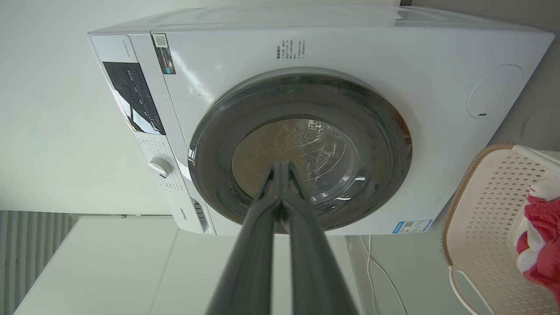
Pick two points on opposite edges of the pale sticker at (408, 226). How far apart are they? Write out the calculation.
Actual span ≈ 11.3 cm
Edge pixels: (395, 227), (429, 225)
Span in pixels = sqrt((429 - 395)^2 + (227 - 225)^2) = 34 px
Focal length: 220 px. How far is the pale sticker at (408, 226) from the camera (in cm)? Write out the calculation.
Distance from the camera = focal length * actual span / span in pixels = 220 * 11.3 / 34 = 73.1 cm
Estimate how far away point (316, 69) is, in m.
0.364
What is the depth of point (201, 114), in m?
0.443
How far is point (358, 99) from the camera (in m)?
0.369
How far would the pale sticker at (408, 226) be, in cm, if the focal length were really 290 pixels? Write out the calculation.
Distance from the camera = focal length * actual span / span in pixels = 290 * 11.3 / 34 = 96.4 cm
